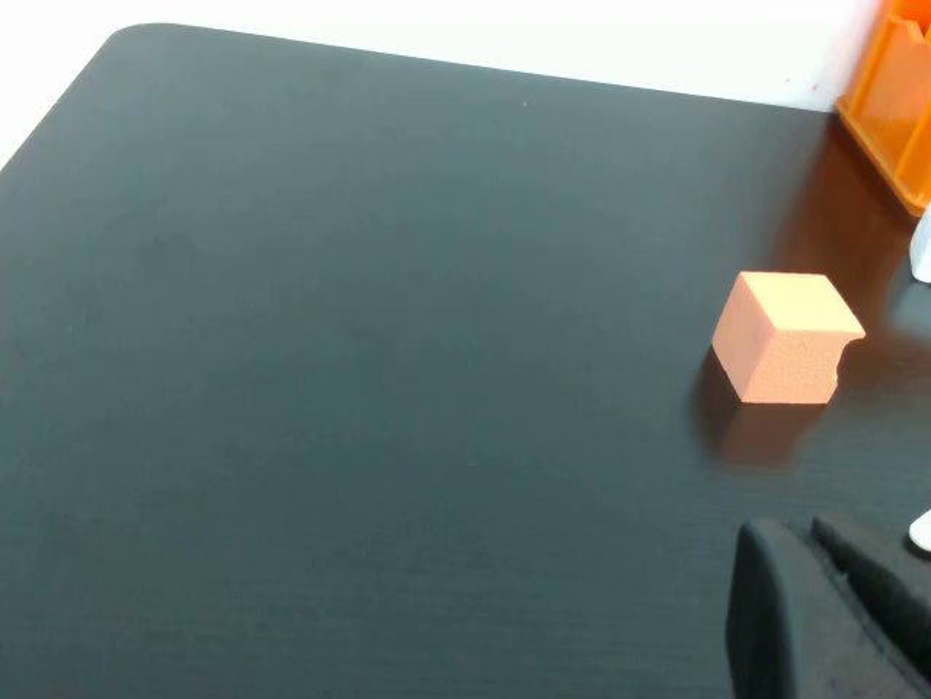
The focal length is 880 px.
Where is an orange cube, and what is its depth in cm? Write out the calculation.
Position in the image: (786, 335)
Edge pixels: (713, 336), (854, 339)
Apparent span = sqrt((854 - 713)^2 + (339 - 336)^2) = 141 px
Real span: about 5.3 cm
Distance = focal length * real span / apparent span = 880 * 5.3 / 141 = 33.1 cm
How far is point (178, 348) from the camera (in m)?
0.324
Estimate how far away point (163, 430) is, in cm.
29.2
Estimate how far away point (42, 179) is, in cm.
40.3
